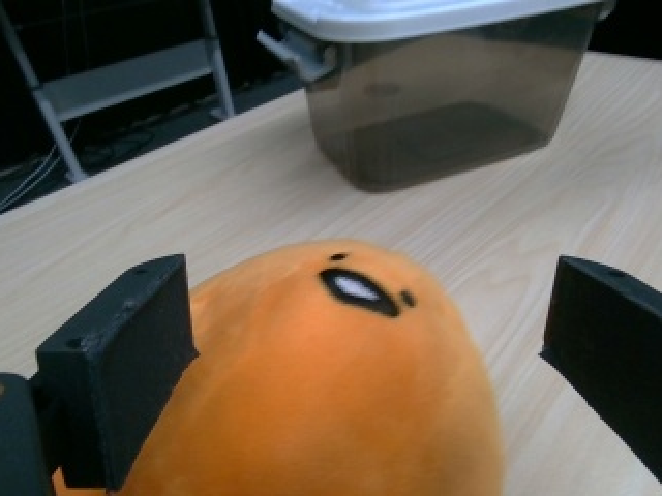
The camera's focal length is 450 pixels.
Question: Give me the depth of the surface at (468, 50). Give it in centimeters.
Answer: 30.1 cm

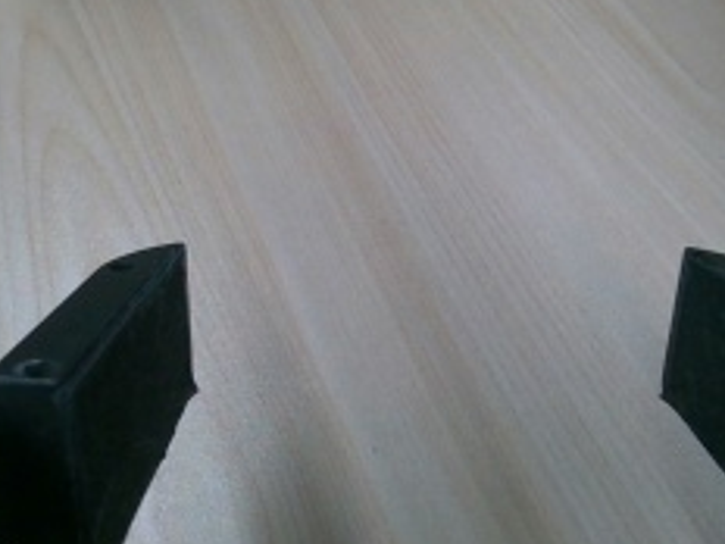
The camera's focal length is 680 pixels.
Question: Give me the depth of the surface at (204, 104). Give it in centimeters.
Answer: 17.7 cm

